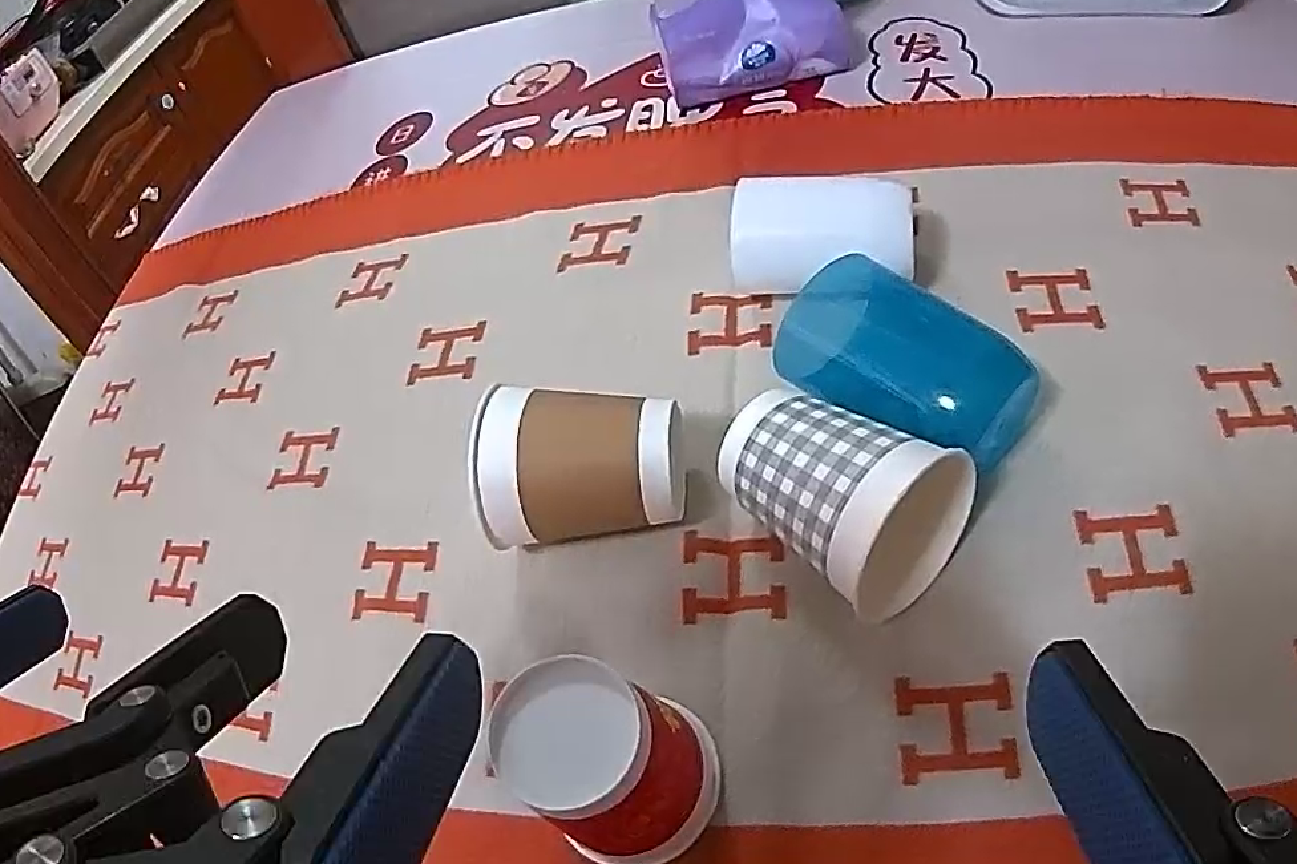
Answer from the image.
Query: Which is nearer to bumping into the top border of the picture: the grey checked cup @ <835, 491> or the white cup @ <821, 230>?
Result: the white cup
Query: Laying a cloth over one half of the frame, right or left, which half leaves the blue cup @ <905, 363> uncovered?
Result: left
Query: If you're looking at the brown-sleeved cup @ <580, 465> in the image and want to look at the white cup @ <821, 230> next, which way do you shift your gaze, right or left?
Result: right
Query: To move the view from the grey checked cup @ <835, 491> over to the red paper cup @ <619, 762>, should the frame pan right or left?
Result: left
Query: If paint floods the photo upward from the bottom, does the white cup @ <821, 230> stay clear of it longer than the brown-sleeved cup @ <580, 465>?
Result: yes
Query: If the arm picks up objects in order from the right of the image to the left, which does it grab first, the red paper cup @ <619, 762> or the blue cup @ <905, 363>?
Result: the blue cup
